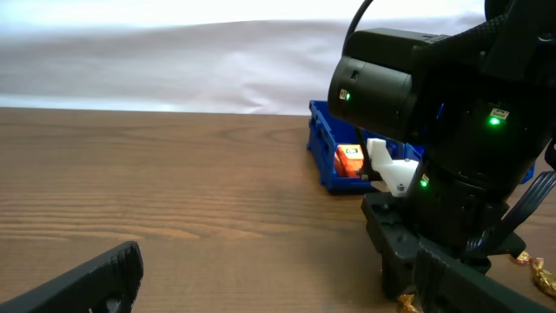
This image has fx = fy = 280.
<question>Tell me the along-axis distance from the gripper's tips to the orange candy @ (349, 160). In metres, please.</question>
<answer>0.285 metres</answer>
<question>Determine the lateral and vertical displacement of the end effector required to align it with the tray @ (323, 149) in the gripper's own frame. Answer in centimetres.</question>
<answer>right 5.5 centimetres, then down 9.8 centimetres</answer>
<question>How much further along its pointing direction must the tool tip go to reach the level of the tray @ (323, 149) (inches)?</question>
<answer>11.9 inches</answer>
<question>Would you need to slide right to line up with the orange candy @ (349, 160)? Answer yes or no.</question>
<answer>yes</answer>
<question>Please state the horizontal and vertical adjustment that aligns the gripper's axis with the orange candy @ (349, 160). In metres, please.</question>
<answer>right 0.090 metres, then down 0.105 metres</answer>
